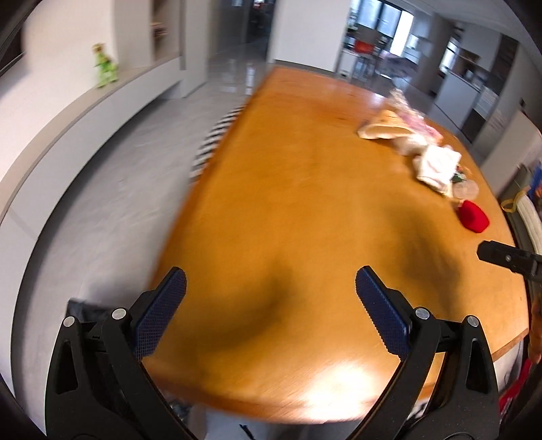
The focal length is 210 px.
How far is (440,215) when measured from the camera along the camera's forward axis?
0.837ft

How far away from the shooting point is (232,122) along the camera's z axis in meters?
0.303

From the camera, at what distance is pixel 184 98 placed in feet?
3.965

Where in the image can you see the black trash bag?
(81,310)

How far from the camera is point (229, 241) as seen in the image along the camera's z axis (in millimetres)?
188

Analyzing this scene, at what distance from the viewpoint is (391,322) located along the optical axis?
0.221 ft

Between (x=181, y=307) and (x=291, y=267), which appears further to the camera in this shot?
(x=291, y=267)

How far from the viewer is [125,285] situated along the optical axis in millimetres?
518

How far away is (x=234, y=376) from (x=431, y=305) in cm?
21.6

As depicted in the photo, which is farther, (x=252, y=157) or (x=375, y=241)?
(x=252, y=157)

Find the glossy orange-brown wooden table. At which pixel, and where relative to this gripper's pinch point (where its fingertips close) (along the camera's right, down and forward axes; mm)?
[305,210], offset (36, -42, 91)

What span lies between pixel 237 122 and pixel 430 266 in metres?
0.345

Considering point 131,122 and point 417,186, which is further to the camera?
point 131,122

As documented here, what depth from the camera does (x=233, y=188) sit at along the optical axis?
22.5 centimetres

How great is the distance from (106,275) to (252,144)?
2.133 feet

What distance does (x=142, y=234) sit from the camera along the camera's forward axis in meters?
0.626

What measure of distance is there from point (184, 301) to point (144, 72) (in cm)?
112.0

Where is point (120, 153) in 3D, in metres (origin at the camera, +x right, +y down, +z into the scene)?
(-0.780, -0.331, 0.834)

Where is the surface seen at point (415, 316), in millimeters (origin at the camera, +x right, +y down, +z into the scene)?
(56, 39, 61)
